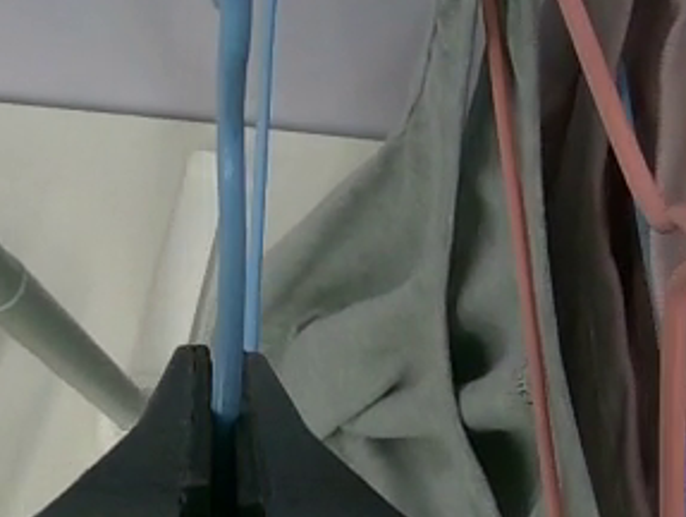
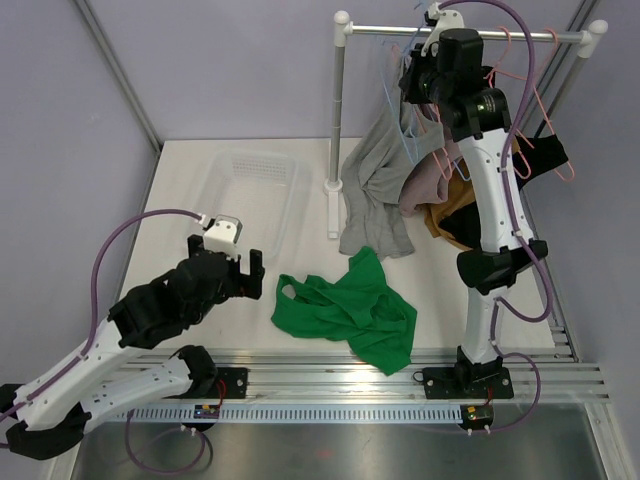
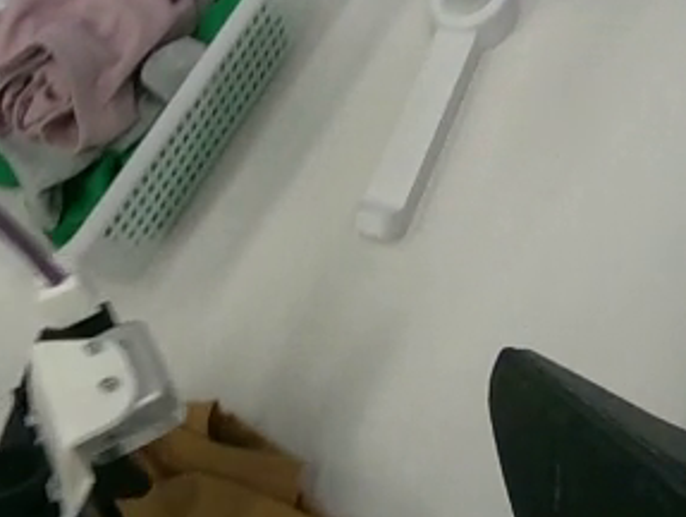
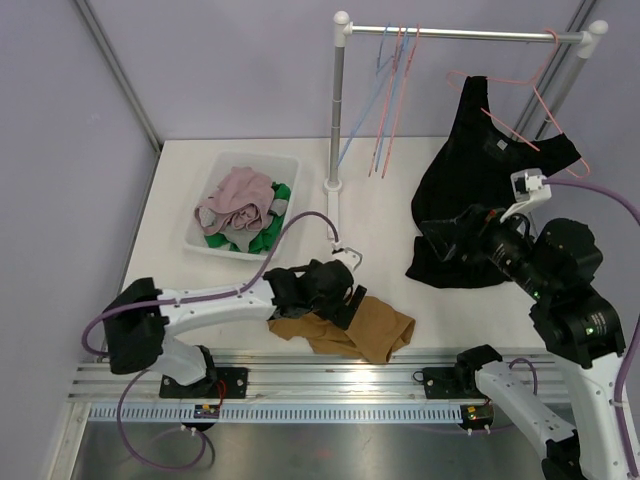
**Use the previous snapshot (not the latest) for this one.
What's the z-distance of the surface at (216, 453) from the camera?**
The range from the camera to the surface at (216, 453) is 53.2 cm.

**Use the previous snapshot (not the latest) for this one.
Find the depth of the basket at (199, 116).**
The basket at (199, 116) lies at roughly 62.4 cm from the camera.

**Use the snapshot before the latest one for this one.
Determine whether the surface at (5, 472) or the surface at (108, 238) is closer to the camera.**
Between the surface at (5, 472) and the surface at (108, 238), the lens is nearest to the surface at (5, 472).

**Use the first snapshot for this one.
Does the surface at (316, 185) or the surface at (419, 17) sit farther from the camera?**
Out of the surface at (316, 185) and the surface at (419, 17), the one further from the camera is the surface at (316, 185).

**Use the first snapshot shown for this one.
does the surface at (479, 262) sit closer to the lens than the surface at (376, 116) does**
Yes.

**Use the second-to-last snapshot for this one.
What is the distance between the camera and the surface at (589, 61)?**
Looking through the camera, the surface at (589, 61) is about 62.2 cm away.

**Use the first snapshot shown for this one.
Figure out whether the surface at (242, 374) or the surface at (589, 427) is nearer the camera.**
In the depth comparison of the surface at (589, 427) and the surface at (242, 374), the closer one is the surface at (242, 374).

